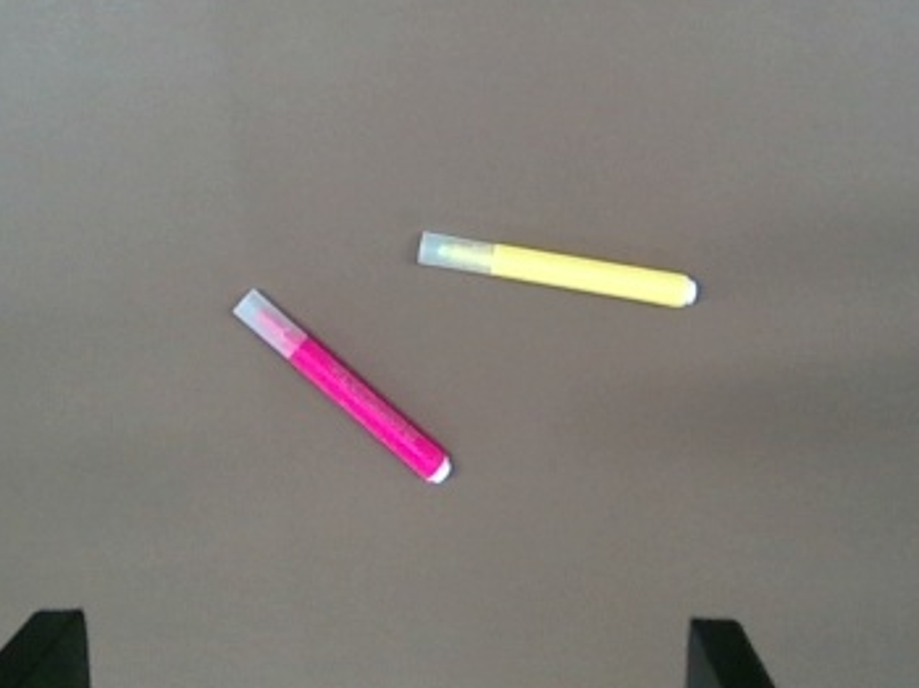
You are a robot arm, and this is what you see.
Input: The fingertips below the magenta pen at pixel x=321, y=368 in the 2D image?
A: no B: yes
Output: B
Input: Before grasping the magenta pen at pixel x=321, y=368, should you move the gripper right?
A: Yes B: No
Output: B
